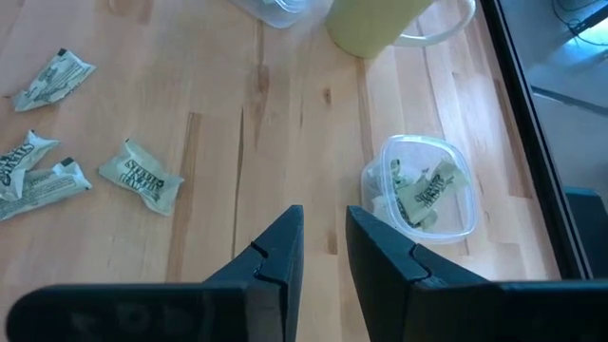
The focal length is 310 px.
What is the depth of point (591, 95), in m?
2.24
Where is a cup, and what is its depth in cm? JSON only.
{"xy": [366, 23], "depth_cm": 30.1}
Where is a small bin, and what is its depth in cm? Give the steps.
Pixel: (419, 151)
Opposite edges: (361, 190), (472, 190)
Apparent size = 472 - 361 = 111 px
Actual size: about 9.1 cm
Depth = focal length * actual size / apparent size = 310 * 9.1 / 111 = 25.4 cm
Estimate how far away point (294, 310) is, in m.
0.07
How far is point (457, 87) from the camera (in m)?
0.39
